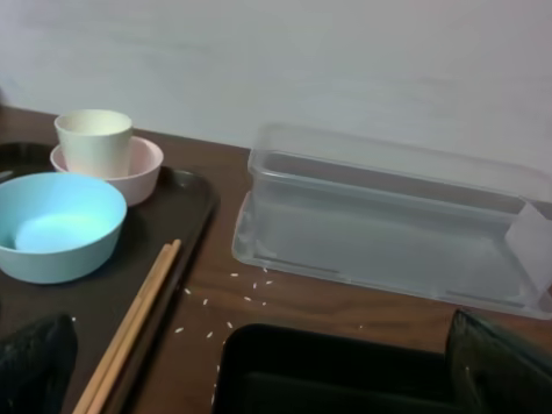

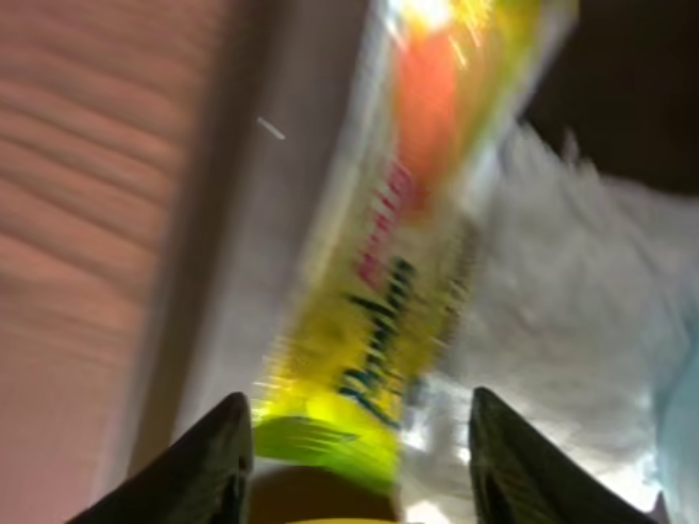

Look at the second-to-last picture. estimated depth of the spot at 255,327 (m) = 0.266
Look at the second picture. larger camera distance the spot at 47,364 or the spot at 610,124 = spot at 47,364
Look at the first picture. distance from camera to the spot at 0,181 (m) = 0.408
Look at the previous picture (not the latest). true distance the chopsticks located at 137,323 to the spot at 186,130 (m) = 0.401
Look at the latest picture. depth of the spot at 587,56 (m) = 0.122
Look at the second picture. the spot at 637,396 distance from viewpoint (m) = 0.114
